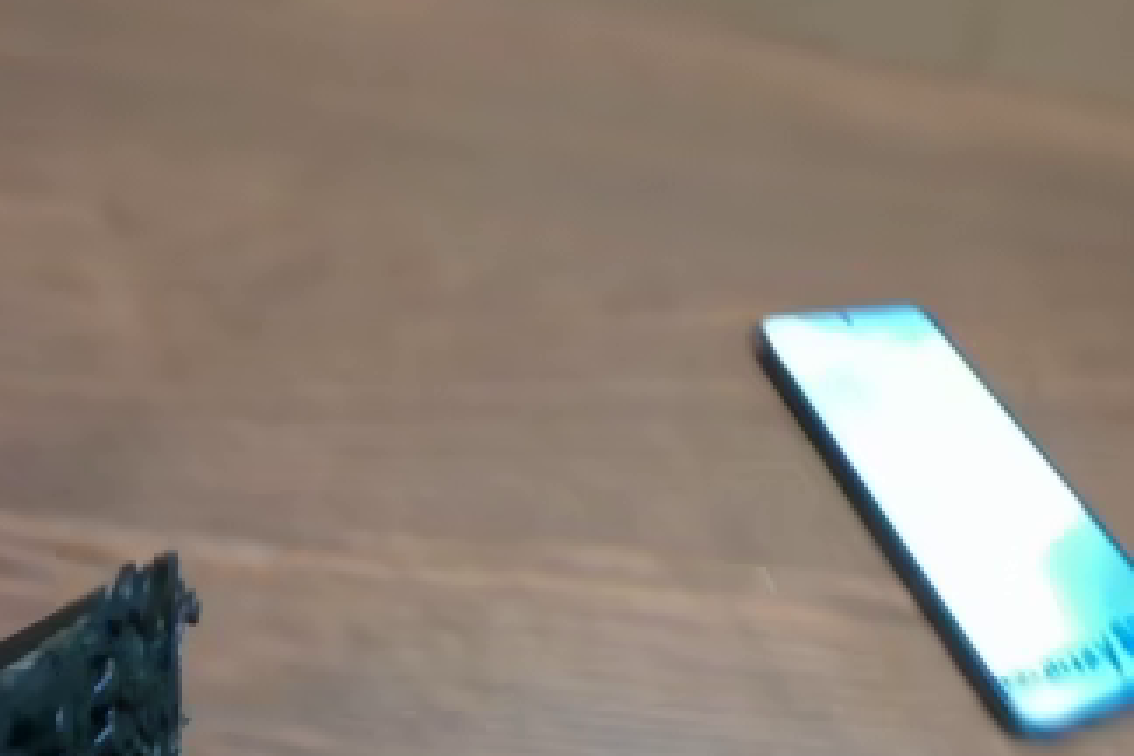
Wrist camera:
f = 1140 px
Actual length of the phone, please. Answer in cm. roughly 16.2 centimetres
What's the z-distance of the phone from the camera (cm)? roughly 31.5 centimetres
